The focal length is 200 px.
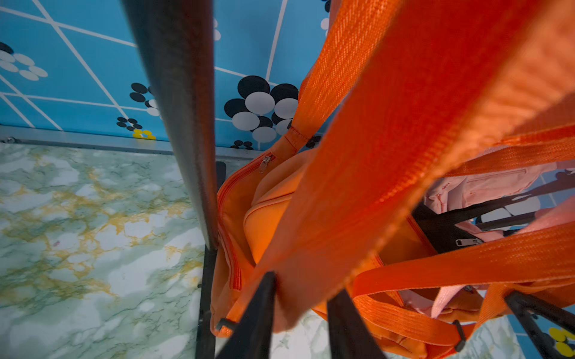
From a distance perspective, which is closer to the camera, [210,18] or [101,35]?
[210,18]

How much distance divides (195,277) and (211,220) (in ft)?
0.820

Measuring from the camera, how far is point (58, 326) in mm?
260

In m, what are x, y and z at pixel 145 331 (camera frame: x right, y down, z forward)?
(-0.217, 0.219, 0.289)

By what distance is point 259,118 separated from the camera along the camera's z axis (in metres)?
0.413

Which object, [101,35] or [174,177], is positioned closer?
[101,35]

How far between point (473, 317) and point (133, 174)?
53.8cm

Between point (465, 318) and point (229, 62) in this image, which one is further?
point (229, 62)

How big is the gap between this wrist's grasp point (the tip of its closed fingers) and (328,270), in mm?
21

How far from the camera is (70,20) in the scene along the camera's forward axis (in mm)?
227

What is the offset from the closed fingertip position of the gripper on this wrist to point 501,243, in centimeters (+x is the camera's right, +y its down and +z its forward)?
(13.8, -0.3, 4.1)

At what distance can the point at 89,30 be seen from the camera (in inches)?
9.34

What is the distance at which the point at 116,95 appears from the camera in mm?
318

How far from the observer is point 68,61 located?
0.264 meters

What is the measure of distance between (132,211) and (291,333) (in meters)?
0.340

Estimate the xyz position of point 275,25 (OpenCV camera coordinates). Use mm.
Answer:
(-29, -179, 267)

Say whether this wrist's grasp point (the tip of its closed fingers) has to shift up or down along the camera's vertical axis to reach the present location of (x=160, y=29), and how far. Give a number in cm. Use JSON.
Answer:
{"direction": "up", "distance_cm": 7.8}

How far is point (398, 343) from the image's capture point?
0.241 metres

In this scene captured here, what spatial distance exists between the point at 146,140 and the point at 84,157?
0.311 feet

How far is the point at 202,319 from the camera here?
1.036 feet

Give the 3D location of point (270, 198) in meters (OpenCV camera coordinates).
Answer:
(-0.027, 0.028, 0.206)

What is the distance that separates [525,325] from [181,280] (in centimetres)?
43.4

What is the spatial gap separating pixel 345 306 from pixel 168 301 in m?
0.356

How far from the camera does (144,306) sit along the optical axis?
298 mm

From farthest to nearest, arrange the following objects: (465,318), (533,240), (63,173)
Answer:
1. (63,173)
2. (465,318)
3. (533,240)

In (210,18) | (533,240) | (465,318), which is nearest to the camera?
(210,18)

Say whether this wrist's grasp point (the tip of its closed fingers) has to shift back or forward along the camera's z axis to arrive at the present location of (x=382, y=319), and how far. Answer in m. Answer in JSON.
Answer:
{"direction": "forward", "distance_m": 0.130}
